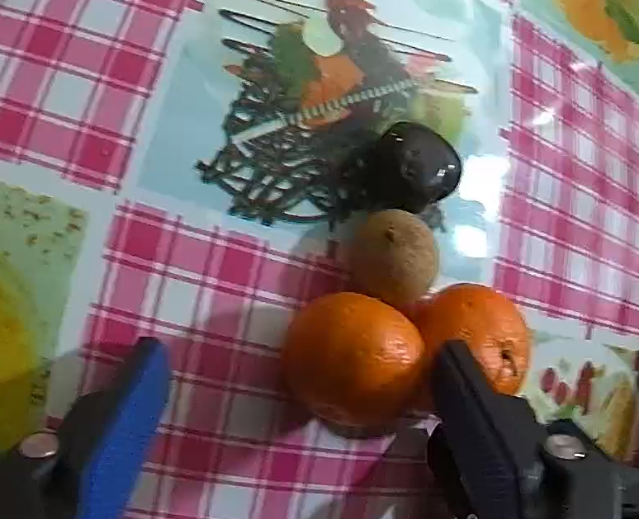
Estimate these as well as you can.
What's the 3D distance the dark fruit located at x=409, y=167 to point x=405, y=487? Roughly is fine. Don't use digits. Answer: Ten centimetres.
which is deeper the tan round fruit located at x=395, y=257 or point x=603, y=81 Answer: Point x=603, y=81.
What's the depth to the dark fruit located at x=409, y=167? Roughly is fine. Don't use digits. Answer: Fourteen centimetres.
Where along the depth axis is the orange located at x=355, y=357, counting from the camera? Roughly is fine. Don't use digits. Answer: Eleven centimetres.
Would you say point x=19, y=36 or point x=405, y=487 is farther from the camera? Answer: Point x=405, y=487.
From this vantage point, how far off is point x=18, y=281? Roughly is fine. Don't use digits. Answer: Eleven centimetres.
In terms of depth, which comes first from the camera: point x=73, y=436 or point x=616, y=221? Answer: Point x=73, y=436.
How far away from the viewer does point x=420, y=313 sit? Roughly is fine. Don't use digits. Answer: Fourteen centimetres.
